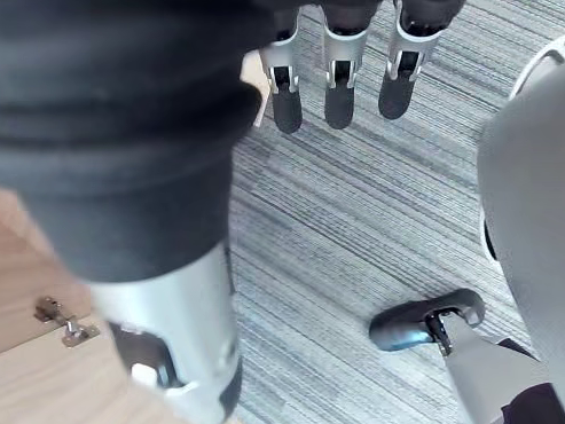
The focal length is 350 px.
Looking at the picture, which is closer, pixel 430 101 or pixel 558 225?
pixel 558 225

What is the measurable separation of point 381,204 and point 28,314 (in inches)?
23.17

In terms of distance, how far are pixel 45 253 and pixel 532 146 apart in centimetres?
80.1

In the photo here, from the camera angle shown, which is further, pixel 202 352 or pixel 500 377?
pixel 500 377

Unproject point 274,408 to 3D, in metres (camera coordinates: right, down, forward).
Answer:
(-0.015, 0.380, 0.682)

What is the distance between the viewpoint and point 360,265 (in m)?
0.606

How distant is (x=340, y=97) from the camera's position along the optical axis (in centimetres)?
16.5

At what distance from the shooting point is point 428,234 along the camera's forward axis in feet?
1.860

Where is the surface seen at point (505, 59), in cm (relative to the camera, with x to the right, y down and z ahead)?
(34.2, -23.5, 50.9)

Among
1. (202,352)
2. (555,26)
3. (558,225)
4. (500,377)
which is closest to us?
(202,352)

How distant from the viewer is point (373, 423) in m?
0.626

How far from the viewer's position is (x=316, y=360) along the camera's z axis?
64.7 centimetres

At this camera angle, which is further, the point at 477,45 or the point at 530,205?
the point at 477,45

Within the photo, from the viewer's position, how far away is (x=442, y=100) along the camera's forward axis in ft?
1.773

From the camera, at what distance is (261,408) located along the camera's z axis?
690mm

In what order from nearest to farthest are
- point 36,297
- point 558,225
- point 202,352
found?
point 202,352, point 558,225, point 36,297

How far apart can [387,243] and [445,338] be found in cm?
16.8

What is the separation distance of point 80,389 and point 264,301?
30.6 centimetres

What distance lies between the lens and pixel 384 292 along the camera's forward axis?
0.597 m

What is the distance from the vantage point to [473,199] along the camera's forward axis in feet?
1.771

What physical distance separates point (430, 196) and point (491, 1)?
0.311 meters

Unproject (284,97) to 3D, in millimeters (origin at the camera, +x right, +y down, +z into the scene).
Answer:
(1, -53, 159)

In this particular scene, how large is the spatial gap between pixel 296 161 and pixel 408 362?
0.405 metres
